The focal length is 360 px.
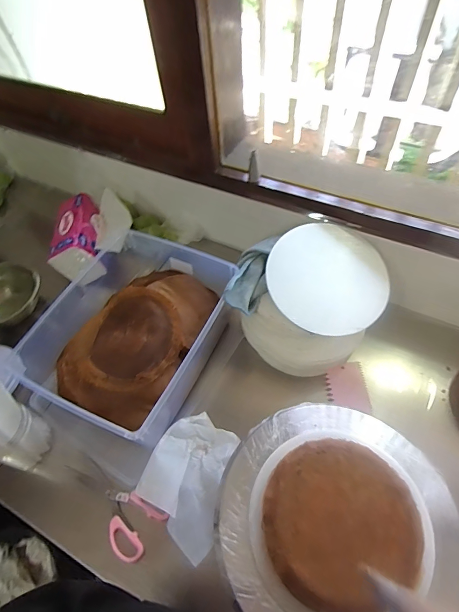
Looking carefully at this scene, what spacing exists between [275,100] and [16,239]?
1251 millimetres

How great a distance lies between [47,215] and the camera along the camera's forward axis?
1139 mm

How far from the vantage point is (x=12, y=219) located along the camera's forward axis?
3.456 feet

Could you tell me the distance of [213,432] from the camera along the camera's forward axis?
643 millimetres

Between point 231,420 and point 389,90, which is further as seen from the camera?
point 389,90

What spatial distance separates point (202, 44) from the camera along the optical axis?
573 millimetres

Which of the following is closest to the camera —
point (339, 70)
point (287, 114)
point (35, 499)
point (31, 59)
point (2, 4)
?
point (35, 499)

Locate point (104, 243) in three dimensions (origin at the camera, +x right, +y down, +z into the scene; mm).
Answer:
(-277, -137, 801)

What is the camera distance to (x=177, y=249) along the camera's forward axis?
858mm

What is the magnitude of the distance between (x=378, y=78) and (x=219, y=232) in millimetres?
1109

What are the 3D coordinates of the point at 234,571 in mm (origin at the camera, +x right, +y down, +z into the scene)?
(6, 309, 423)

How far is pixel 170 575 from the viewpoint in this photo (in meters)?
0.593

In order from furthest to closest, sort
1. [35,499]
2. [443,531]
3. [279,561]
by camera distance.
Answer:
[35,499] → [443,531] → [279,561]

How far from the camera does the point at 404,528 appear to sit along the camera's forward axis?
1.347 feet

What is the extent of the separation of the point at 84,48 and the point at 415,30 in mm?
1190

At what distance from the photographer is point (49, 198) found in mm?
1125

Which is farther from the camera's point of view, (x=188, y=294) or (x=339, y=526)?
(x=188, y=294)

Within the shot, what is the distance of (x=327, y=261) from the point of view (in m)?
0.649

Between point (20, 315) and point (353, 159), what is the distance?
59.26 inches

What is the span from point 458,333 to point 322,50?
1230 millimetres

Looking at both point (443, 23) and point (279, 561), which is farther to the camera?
point (443, 23)

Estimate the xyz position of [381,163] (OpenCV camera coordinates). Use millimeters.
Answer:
(693, -649, 1651)

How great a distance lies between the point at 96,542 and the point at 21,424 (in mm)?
270
